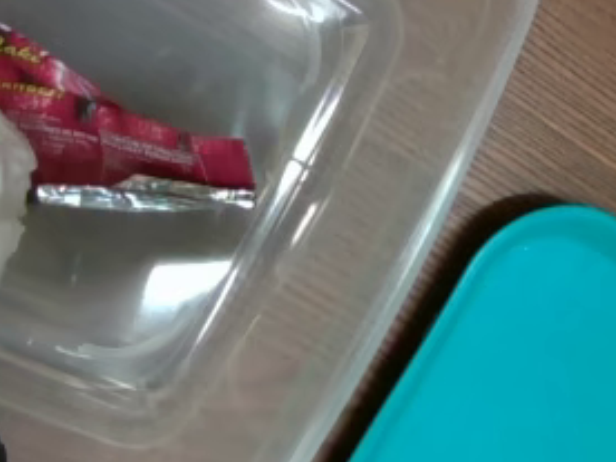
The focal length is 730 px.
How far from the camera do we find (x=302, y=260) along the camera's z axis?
10.82 inches

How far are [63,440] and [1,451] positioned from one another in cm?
18.1

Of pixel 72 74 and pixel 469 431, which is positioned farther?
pixel 469 431

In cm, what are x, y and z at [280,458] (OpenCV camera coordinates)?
(-0.6, 5.5, 17.8)

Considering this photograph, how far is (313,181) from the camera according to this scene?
0.271 m

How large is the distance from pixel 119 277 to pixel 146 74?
7.2cm

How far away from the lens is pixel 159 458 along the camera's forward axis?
0.277 meters

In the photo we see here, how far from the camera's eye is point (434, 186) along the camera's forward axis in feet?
0.571

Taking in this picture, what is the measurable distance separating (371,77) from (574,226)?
0.343 feet

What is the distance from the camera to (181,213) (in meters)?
0.260

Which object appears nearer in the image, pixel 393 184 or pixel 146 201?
pixel 146 201

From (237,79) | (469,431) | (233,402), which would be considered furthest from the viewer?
(469,431)

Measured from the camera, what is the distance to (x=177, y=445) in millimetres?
278

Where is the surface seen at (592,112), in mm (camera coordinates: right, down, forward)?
(118, -49, 292)

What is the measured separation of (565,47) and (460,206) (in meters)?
0.078

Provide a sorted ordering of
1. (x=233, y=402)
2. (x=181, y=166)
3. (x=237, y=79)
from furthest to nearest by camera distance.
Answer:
(x=233, y=402) > (x=237, y=79) > (x=181, y=166)

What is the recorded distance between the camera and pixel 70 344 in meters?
0.262

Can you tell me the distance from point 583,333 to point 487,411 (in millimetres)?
54

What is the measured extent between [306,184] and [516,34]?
119 millimetres

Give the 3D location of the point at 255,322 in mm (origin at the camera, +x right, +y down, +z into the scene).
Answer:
(-19, 34, 275)

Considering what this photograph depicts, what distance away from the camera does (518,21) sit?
0.165m

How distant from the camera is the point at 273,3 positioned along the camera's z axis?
10.10 inches

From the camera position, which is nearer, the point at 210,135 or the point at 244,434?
the point at 210,135
